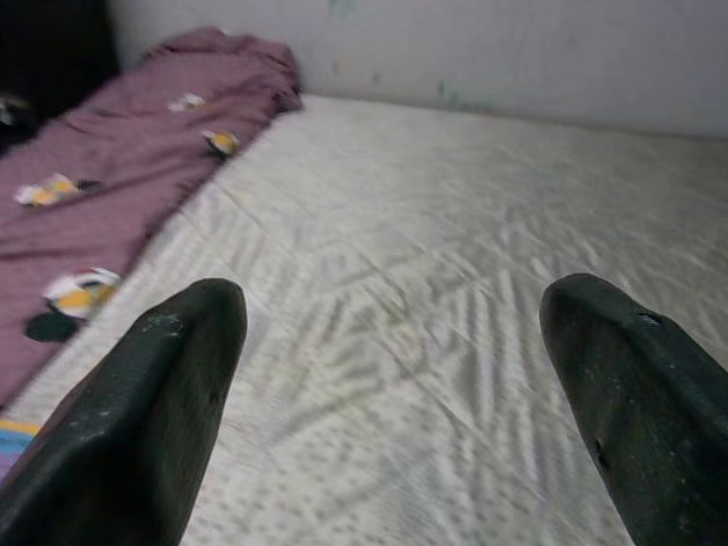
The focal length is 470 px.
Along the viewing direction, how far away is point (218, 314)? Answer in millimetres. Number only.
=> 87
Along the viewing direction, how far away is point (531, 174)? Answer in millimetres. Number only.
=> 976
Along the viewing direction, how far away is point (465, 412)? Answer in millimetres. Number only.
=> 503
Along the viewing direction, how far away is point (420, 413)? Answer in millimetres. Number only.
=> 500
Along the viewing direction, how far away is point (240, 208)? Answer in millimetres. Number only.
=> 815
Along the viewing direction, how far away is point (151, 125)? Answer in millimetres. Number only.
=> 1000
